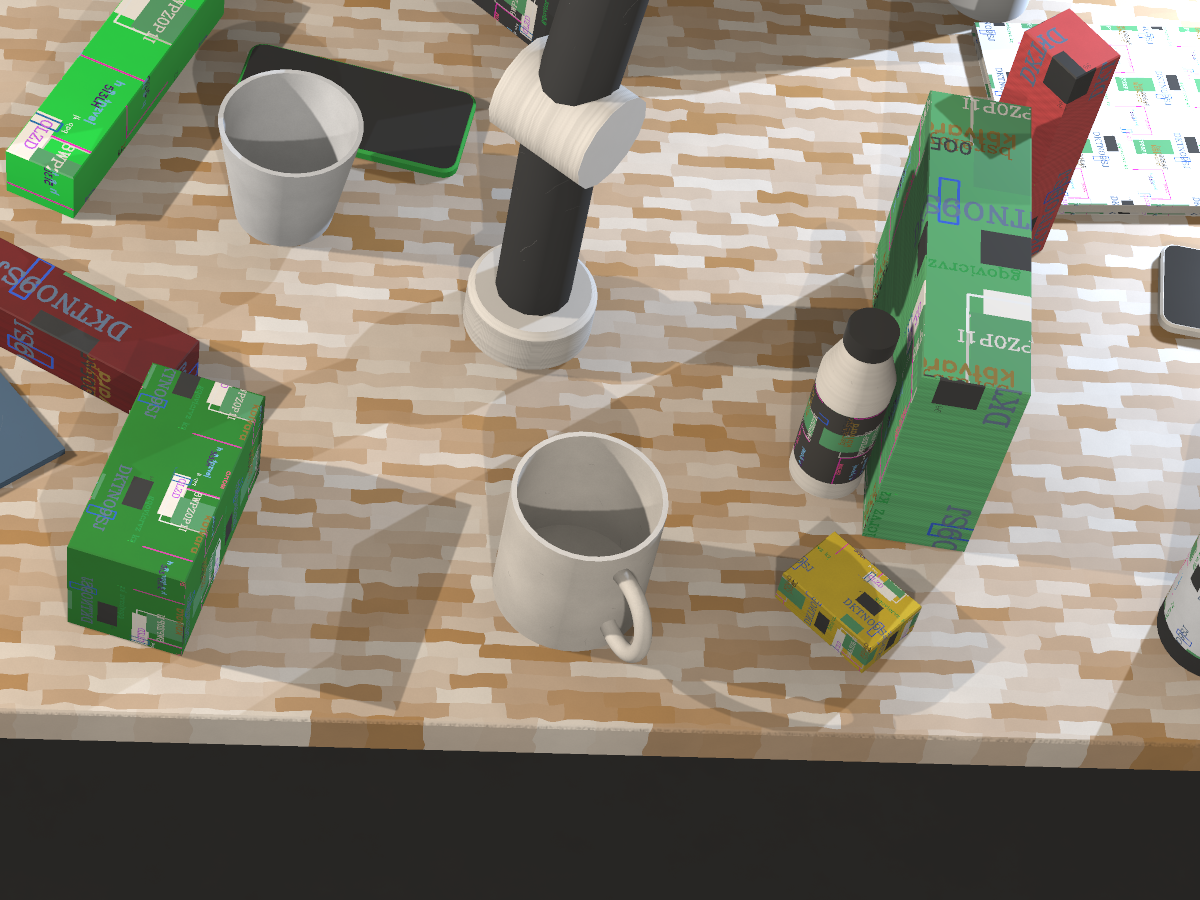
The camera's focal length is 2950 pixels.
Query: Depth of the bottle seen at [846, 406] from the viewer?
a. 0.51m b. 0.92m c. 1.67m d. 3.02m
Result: c
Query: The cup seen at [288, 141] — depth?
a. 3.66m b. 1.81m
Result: b
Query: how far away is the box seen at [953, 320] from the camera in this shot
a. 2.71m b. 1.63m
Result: b
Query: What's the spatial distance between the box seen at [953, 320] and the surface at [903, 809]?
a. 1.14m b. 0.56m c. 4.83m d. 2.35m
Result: a
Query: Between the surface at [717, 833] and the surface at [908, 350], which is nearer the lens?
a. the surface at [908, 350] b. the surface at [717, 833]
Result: a
